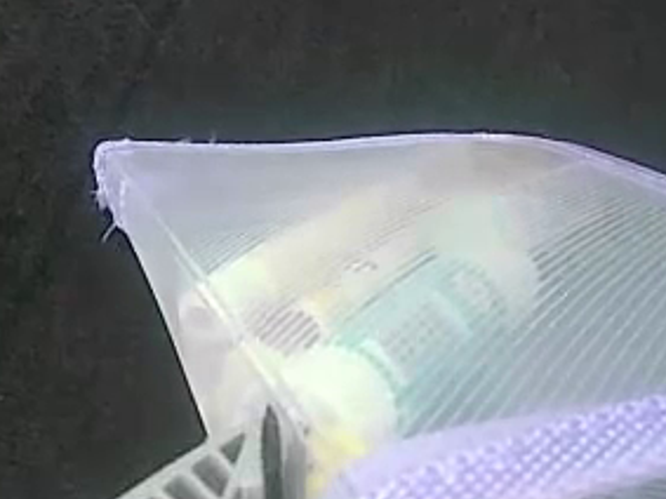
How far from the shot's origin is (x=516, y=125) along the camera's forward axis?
11.59 inches

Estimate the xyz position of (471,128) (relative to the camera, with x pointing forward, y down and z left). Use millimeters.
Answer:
(292, -33, -38)

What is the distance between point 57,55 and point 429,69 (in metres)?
0.097

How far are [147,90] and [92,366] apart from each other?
7.1cm

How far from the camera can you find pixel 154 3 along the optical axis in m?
0.282

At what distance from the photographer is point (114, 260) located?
0.270 metres

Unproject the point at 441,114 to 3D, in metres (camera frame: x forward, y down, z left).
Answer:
(0.291, -0.037, -0.030)

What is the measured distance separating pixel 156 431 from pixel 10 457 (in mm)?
34

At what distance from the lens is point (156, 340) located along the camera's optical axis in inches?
10.61

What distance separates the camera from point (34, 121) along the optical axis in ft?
0.894

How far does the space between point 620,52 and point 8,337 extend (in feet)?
0.599

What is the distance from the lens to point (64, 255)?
0.268 metres

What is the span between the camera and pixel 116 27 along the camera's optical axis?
0.280m

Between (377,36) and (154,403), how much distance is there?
0.374 feet

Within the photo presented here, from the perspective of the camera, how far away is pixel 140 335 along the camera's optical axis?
26.9cm

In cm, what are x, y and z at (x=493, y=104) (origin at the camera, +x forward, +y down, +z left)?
(29.4, -4.0, -4.4)

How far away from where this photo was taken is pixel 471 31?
0.972 ft
